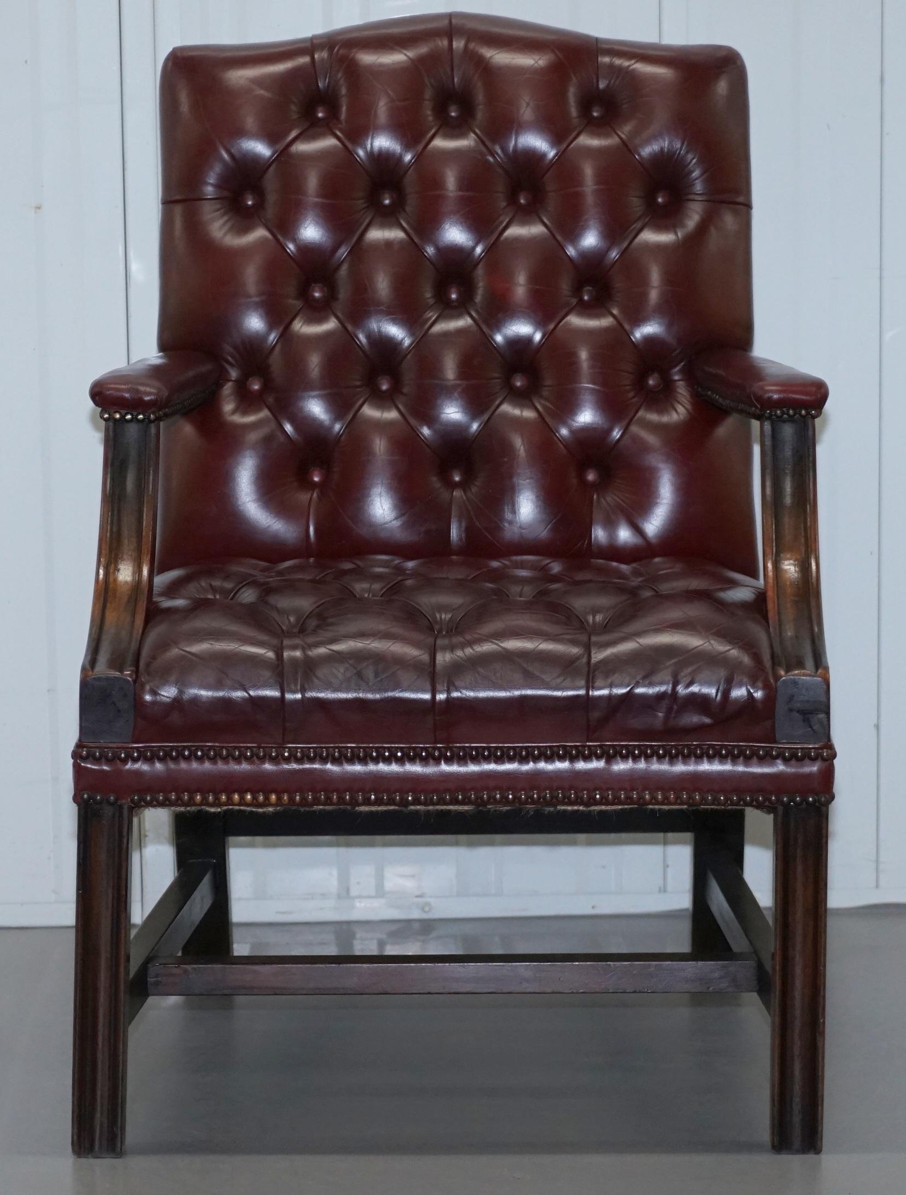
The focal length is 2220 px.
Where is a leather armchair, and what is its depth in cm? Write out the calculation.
Location: (450, 517)
Edges: (441, 985), (458, 15)
Apparent size = √((458 − 441)² + (985 − 15)²) = 970 px
Physical size ≈ 95.6 cm
Distance from the camera = focal length × physical size ÷ apparent size = 2220 × 95.6 ÷ 970 = 218.8 cm
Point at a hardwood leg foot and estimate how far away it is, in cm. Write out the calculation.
Location: (101, 981)
Edges: (98, 1156), (105, 804)
Apparent size = √((105 − 98)² + (1156 − 804)²) = 352 px
Physical size ≈ 29.2 cm
Distance from the camera = focal length × physical size ÷ apparent size = 2220 × 29.2 ÷ 352 = 184.2 cm
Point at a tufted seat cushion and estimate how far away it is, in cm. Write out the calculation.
Location: (452, 651)
Edges: (141, 651), (767, 651)
Apparent size = 767 − 141 = 626 px
Physical size ≈ 51.5 cm
Distance from the camera = focal length × physical size ÷ apparent size = 2220 × 51.5 ÷ 626 = 182.6 cm
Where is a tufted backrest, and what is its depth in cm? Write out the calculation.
Location: (454, 295)
Edges: (163, 286), (746, 305)
Apparent size = √((746 − 163)² + (305 − 286)²) = 583 px
Physical size ≈ 58.7 cm
Distance from the camera = focal length × physical size ÷ apparent size = 2220 × 58.7 ÷ 583 = 223.5 cm
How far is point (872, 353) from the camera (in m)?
2.510
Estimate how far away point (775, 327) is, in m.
2.500
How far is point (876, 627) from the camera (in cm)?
254.7
